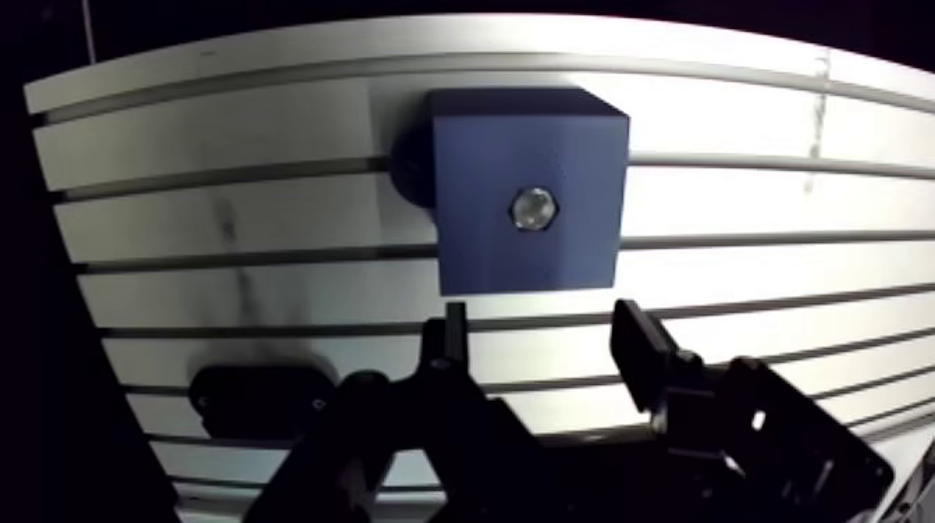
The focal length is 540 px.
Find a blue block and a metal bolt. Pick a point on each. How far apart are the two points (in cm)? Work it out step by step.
Blue block: pixel (521, 138), depth ≈ 18.9 cm
Metal bolt: pixel (533, 209), depth ≈ 20.2 cm
Gap in the image plane ≈ 2.5 cm
Depth gap = 20.2 - 18.9 = 1.3 cm
Total distance = sqrt(gap in the image plane^2 + depth gap^2) = sqrt(2.5^2 + 1.3^2) = 2.8 cm
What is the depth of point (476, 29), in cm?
23.4
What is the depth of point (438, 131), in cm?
18.8
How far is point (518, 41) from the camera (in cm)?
23.7
